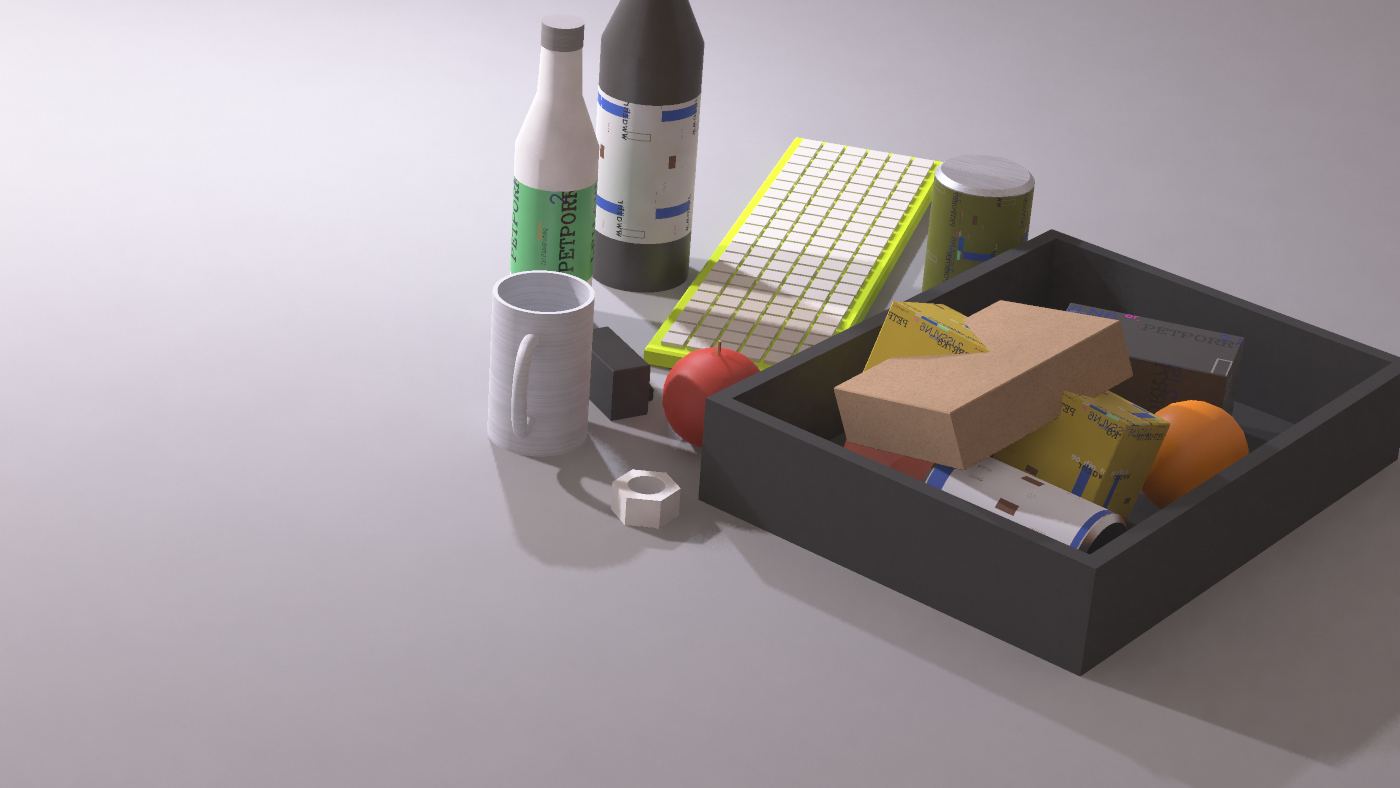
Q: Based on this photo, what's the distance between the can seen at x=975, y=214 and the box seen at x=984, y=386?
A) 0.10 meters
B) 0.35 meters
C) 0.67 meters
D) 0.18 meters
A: B
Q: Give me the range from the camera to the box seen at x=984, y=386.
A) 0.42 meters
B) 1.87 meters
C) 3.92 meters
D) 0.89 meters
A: B
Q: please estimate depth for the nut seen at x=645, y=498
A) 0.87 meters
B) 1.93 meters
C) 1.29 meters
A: B
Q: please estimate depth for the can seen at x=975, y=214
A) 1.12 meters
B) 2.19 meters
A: B
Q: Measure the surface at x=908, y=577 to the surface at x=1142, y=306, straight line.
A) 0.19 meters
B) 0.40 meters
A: B
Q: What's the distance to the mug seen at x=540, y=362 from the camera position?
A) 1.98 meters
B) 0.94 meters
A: A
